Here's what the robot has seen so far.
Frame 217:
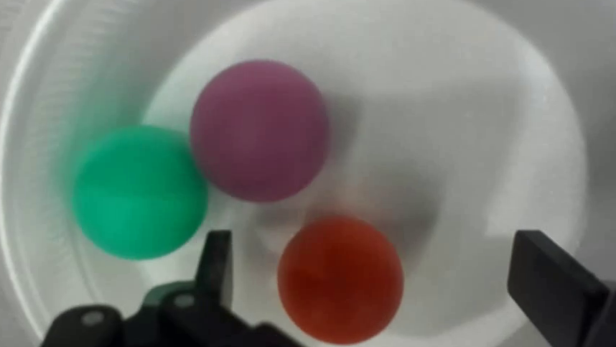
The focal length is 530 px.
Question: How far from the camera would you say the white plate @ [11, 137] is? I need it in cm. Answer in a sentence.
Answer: I'd estimate 15.9cm.

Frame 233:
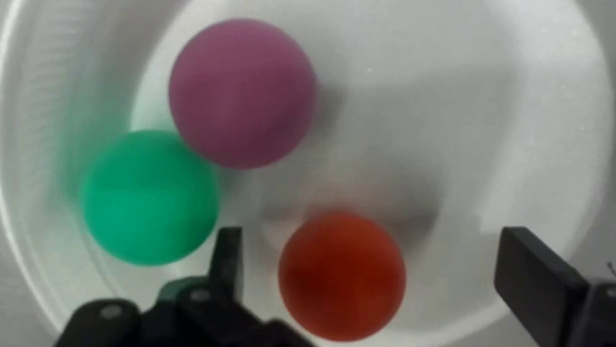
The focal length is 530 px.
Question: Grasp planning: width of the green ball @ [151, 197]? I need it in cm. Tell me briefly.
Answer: About 3.9cm, judging by the image.

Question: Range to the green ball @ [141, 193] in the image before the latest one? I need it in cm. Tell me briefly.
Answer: Estimated at 15.4cm.

